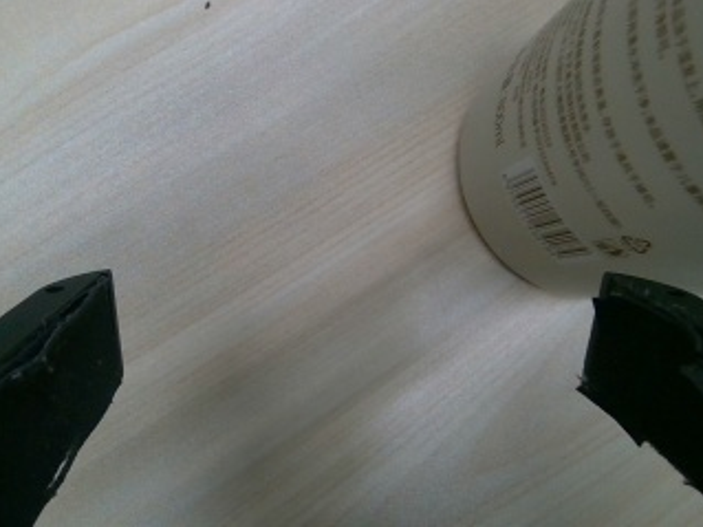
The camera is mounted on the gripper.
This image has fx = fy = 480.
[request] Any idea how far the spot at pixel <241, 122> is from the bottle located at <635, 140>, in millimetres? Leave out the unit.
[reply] 100
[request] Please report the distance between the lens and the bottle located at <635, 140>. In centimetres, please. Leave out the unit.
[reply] 8.9
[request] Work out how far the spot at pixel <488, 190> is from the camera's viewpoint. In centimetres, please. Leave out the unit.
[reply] 13.2
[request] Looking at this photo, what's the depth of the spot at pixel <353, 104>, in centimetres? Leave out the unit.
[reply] 14.7
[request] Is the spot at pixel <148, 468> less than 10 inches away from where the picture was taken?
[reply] yes
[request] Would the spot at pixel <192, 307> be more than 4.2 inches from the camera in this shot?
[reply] yes
